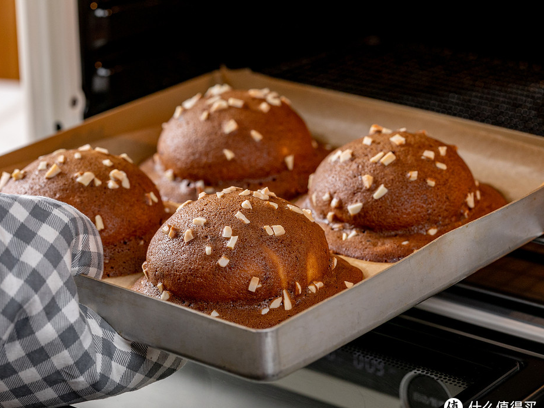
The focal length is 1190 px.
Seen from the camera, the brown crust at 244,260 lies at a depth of 618 mm.
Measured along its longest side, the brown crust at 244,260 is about 113 mm.
